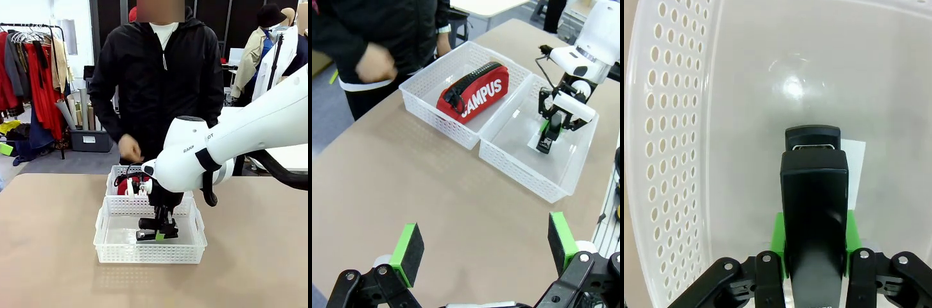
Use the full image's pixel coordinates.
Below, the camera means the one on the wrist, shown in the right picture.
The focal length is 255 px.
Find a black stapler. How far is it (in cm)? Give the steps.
Location: (813, 214)
Opposite edges: (783, 217), (846, 217)
Apparent size = 846 - 783 = 63 px
Actual size ≈ 2.7 cm
Distance from the camera = focal length · actual size / apparent size = 255 · 2.7 / 63 = 10.9 cm
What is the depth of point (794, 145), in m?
0.15
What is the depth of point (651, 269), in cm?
11.5
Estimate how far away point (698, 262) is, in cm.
17.5
